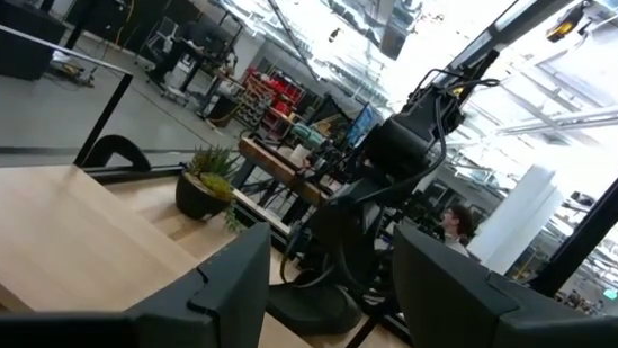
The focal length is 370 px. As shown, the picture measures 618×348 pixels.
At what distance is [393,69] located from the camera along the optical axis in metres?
4.643

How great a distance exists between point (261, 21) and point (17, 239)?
494.2cm

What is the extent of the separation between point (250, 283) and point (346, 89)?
15.876 feet

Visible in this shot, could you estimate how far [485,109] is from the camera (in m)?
4.378

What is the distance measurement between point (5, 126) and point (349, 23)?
3725 mm

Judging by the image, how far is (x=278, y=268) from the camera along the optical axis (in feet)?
2.249

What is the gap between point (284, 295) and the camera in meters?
0.544

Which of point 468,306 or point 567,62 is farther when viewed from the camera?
point 567,62

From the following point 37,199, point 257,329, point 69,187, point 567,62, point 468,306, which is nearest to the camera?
point 468,306

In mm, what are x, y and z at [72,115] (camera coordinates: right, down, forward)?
(-2125, -526, 3231)

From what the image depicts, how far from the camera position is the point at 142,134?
367.5 centimetres

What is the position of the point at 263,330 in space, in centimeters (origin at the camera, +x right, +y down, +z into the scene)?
(-5.0, 17.2, 39.8)

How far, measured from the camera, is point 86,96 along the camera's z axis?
154.51 inches

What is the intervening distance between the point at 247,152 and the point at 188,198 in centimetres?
129.2

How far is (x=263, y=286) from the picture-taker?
9.3 centimetres

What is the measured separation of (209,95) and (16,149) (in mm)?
2909

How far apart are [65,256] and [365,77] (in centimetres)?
468.1

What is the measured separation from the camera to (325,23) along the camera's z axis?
4.664 m

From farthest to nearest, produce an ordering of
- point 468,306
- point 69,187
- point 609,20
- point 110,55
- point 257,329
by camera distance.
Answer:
point 110,55
point 609,20
point 69,187
point 257,329
point 468,306

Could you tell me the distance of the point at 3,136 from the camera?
225.3cm

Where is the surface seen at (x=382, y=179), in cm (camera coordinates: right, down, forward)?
(9.7, 0.8, 48.4)

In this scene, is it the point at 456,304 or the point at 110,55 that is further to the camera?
the point at 110,55

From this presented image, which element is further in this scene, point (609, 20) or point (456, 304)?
point (609, 20)
